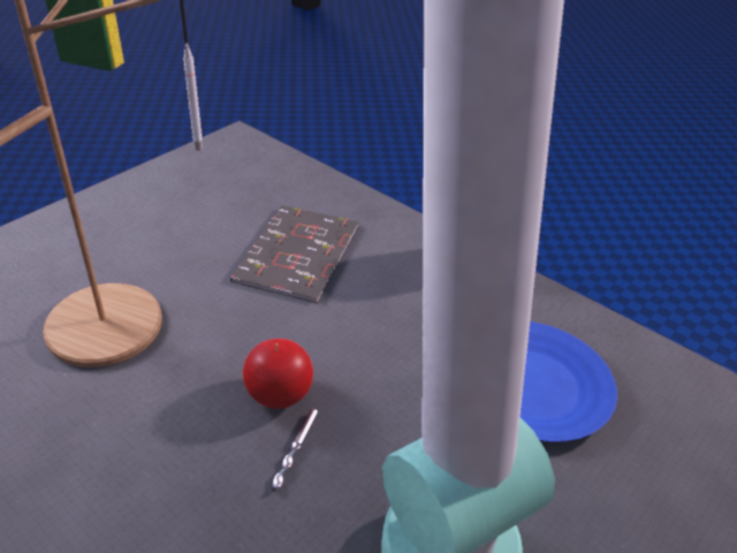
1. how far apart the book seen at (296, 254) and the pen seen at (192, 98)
41.0 centimeters.
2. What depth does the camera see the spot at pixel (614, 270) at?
225.6 centimeters.
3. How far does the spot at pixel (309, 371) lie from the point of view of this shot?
76.6 centimeters.
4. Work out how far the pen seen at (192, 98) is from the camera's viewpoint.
60.2 centimeters.
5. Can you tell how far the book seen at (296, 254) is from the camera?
99.0 centimeters.
